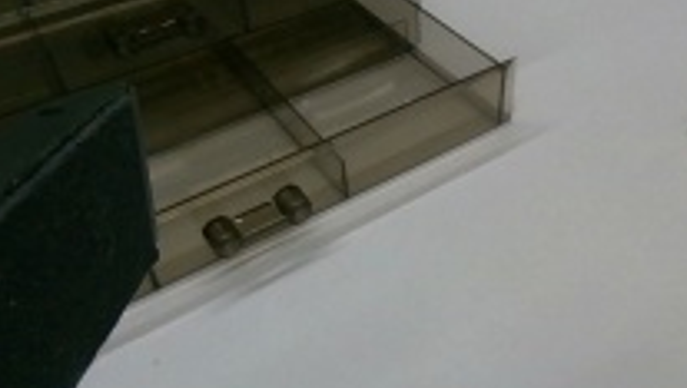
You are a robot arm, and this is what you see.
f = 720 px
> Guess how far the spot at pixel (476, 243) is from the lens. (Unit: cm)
24.6 cm.
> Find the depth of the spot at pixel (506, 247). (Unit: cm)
24.4 cm.
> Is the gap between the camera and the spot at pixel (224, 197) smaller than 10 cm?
Nope.
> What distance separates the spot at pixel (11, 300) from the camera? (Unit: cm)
7.1 cm.
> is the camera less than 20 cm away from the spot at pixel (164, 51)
Nope.
